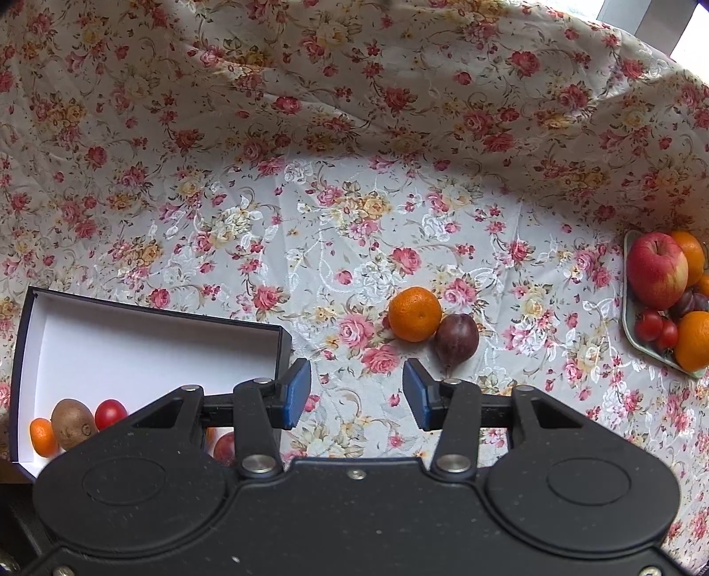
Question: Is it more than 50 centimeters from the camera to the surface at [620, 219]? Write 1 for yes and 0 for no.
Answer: 0

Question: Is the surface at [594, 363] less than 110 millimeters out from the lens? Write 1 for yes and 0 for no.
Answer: 0

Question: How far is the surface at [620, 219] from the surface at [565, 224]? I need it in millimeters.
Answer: 81

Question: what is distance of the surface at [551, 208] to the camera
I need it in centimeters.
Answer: 29.9

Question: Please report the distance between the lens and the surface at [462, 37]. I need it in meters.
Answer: 0.210

